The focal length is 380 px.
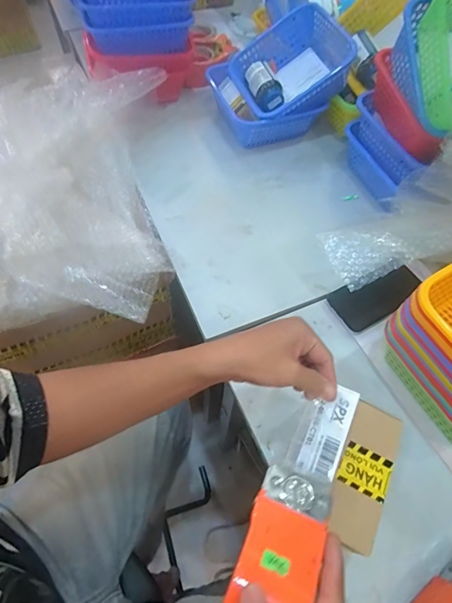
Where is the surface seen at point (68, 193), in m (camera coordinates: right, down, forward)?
(-0.258, -0.178, 0.619)

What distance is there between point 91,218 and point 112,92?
0.938 feet

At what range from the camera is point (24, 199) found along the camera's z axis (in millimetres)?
578

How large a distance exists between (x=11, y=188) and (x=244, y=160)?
1.549ft

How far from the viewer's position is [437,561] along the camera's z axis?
0.465 meters

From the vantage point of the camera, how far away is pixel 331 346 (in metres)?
0.606

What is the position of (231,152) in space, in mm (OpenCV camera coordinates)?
(11, -334, 843)

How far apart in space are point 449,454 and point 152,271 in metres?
0.521

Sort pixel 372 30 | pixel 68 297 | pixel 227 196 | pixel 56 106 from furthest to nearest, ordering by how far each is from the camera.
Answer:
1. pixel 372 30
2. pixel 227 196
3. pixel 56 106
4. pixel 68 297

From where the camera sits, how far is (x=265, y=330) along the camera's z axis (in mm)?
386

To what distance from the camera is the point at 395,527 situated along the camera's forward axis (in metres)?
0.491

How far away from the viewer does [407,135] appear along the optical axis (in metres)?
0.635

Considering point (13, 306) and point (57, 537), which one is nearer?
point (57, 537)

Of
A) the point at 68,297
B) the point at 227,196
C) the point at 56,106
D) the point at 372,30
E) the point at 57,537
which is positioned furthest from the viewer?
the point at 372,30

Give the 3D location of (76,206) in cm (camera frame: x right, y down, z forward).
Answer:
(-25.0, -15.8, 63.1)

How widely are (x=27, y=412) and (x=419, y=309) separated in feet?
1.482

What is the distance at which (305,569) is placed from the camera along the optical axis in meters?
0.272

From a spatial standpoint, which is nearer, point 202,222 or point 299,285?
point 299,285

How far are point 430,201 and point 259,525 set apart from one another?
55.4cm

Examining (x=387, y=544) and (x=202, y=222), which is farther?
(x=202, y=222)

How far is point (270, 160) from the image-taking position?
2.766ft

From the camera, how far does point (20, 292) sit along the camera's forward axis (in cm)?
56.4

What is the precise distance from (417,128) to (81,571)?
30.82 inches
